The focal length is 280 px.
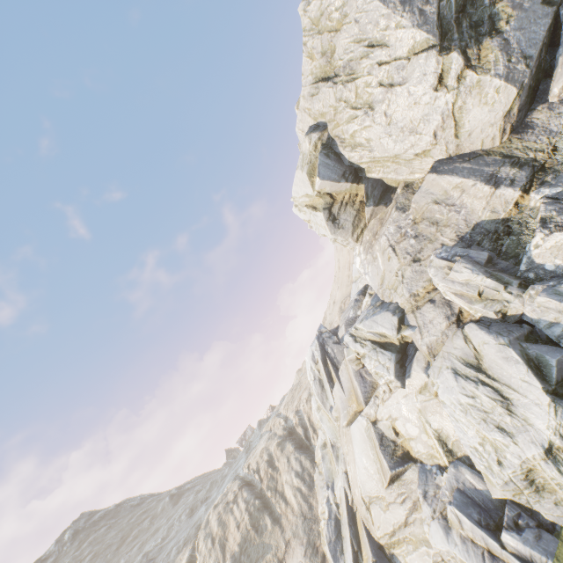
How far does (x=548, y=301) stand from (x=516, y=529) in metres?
7.97

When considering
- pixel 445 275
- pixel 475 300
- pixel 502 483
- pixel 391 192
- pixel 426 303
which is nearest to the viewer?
pixel 502 483

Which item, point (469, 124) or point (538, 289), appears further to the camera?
point (469, 124)

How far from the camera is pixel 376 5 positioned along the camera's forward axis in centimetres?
1429

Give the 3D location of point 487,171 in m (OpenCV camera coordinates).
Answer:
(9.86, -5.24, 13.46)

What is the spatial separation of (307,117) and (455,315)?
59.7ft

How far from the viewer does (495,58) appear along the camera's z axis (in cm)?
1222

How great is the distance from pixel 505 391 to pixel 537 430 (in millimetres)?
1469

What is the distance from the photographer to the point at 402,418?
15.7m

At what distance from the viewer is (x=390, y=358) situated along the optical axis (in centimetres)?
1650

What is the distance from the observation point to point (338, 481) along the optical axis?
2078cm

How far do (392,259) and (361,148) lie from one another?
25.3ft

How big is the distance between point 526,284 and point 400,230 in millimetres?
7961

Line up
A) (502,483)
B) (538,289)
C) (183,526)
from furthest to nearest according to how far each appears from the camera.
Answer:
(183,526) > (538,289) > (502,483)

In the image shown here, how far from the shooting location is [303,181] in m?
23.8

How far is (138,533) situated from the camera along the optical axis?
219 ft

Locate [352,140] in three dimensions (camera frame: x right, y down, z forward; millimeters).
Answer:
(4843, -9655, 19250)

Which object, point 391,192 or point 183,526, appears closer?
point 391,192

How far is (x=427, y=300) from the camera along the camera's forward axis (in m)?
15.4

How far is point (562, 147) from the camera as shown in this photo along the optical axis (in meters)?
11.5

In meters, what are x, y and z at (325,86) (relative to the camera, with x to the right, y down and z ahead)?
(2.97, -13.02, 18.81)

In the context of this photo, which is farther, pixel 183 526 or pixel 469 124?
pixel 183 526

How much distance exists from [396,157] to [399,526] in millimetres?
20621
